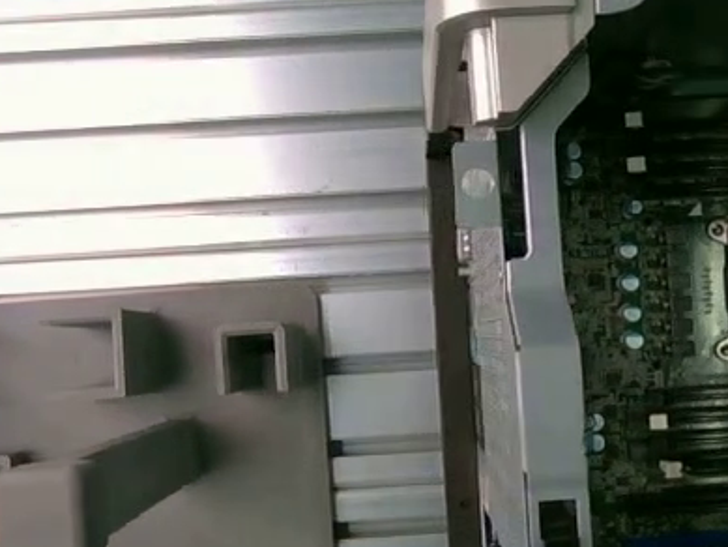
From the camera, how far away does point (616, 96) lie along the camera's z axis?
334 millimetres

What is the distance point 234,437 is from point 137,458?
0.076m

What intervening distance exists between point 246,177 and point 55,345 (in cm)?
12.2

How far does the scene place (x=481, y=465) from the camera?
1.051 feet

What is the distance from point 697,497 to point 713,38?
198 mm

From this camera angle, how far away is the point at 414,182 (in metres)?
0.365

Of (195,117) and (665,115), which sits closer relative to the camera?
(665,115)

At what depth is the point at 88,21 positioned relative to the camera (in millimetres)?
384

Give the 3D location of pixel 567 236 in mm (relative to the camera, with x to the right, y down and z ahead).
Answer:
(94, -17, 339)

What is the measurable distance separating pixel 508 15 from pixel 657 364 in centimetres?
19.7

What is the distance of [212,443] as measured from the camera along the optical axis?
0.357 metres

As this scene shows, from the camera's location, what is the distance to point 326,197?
1.207 feet

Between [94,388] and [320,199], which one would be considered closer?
[94,388]

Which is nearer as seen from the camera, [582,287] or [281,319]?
[582,287]

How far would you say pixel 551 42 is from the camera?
19.7 centimetres

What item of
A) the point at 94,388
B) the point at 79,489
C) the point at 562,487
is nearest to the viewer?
the point at 562,487

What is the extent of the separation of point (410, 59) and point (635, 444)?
214mm

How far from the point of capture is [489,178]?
0.209 metres

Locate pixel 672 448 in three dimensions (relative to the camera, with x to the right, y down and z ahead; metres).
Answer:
(0.140, 0.079, 0.323)

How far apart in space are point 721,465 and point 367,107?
0.238 m

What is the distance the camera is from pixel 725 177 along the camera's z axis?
1.098 feet

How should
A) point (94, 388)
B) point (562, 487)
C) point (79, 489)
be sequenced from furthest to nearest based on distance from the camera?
1. point (94, 388)
2. point (79, 489)
3. point (562, 487)

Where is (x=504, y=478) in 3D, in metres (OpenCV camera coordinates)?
(0.045, 0.066, 0.232)
